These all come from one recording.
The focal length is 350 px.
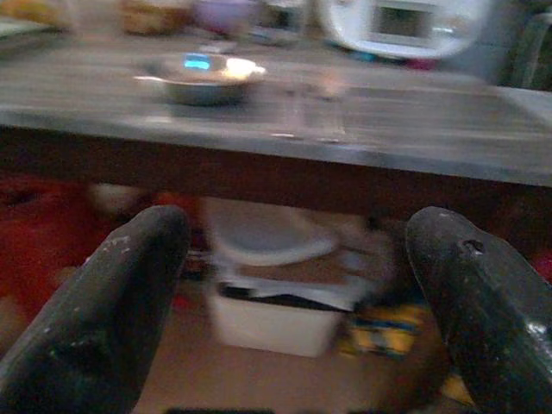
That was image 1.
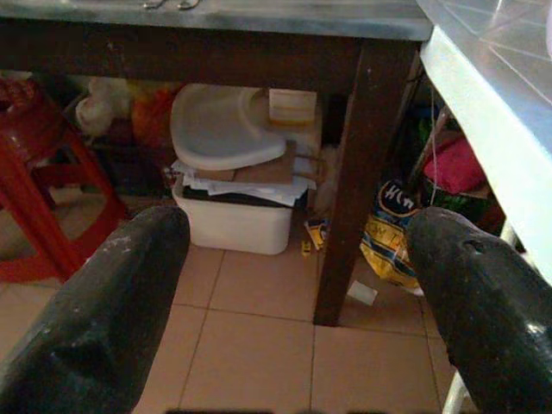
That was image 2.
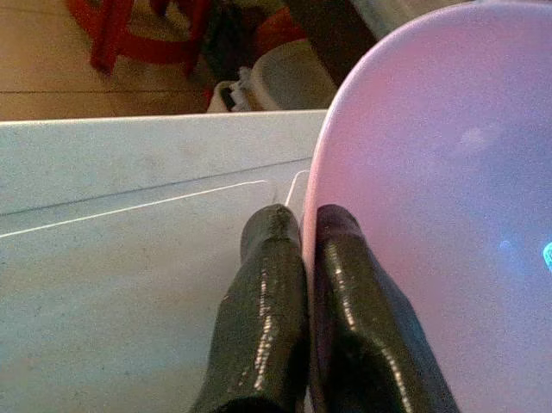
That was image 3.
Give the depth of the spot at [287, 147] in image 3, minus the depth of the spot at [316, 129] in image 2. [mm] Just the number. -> -821
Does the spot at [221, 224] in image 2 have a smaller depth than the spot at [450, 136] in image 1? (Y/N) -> N
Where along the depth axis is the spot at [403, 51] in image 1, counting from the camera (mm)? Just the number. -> 594
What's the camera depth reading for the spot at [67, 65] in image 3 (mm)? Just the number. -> 867
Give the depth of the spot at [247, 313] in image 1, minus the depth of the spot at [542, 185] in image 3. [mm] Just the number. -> 641
